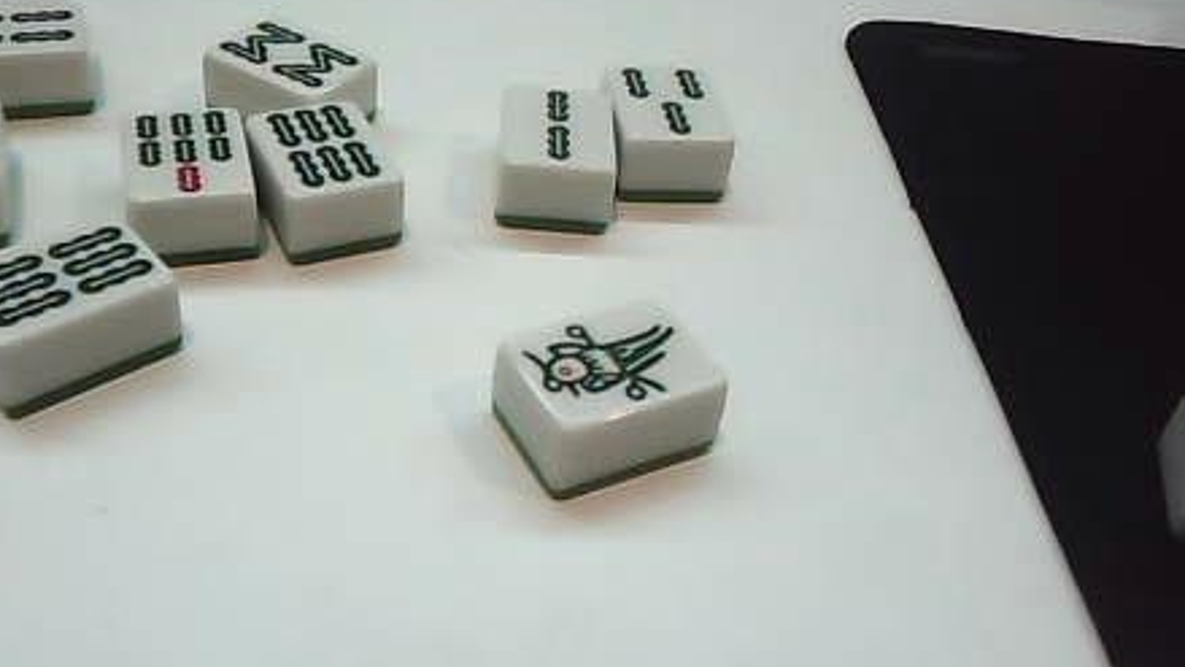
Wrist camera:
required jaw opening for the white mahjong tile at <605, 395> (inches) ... 1.9
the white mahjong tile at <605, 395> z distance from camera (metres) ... 0.265
